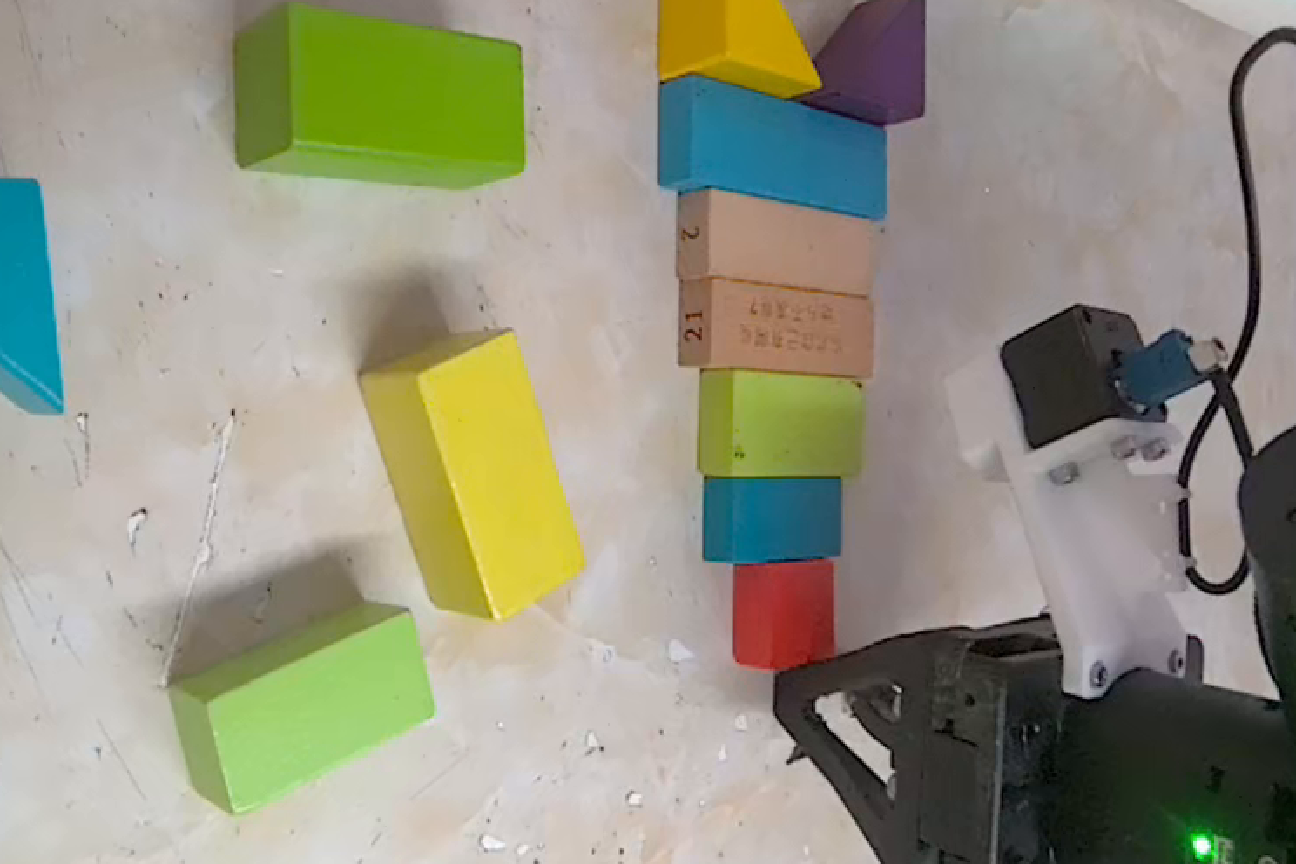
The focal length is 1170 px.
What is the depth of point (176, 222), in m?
0.258
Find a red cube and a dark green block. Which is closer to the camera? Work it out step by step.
Red cube: pixel (786, 593), depth ≈ 35.9 cm
Dark green block: pixel (368, 98), depth ≈ 25.4 cm
Comparison: 25.4 < 35.9
Closer: dark green block
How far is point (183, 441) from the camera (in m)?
0.259
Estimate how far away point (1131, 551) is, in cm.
30.4
